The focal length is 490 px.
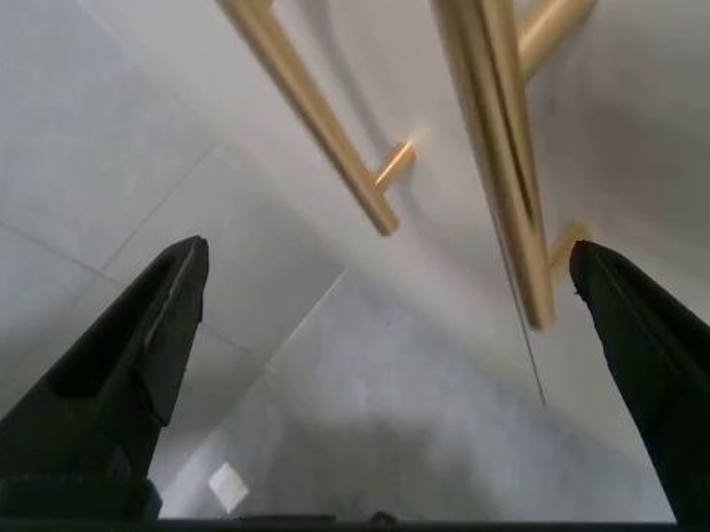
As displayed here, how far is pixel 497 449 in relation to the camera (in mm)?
699

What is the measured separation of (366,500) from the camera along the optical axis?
0.744 m

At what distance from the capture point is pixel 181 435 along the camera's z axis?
0.842m

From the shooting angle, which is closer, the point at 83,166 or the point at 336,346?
the point at 83,166

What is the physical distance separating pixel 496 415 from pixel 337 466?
10.52 inches

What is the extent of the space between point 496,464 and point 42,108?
2.336 feet

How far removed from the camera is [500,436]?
0.704 meters

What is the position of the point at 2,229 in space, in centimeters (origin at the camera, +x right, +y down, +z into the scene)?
(-36.5, -3.7, 49.4)

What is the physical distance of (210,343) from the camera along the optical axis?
784 millimetres

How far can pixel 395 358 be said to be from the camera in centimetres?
81.4

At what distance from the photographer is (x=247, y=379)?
88.6 cm

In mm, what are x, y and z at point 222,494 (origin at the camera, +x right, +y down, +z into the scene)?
(-232, 401, 841)

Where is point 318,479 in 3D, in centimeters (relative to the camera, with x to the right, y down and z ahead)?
(-6.0, 35.1, 78.7)

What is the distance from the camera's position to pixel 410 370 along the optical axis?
797 mm

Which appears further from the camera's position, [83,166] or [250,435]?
[250,435]

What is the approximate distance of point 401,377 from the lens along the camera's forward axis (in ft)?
2.620

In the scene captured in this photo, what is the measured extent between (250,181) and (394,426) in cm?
44.1

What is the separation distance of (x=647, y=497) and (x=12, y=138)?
2.738ft

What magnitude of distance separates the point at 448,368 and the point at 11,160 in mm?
635

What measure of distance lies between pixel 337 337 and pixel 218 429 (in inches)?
11.27

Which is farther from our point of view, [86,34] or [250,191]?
[250,191]
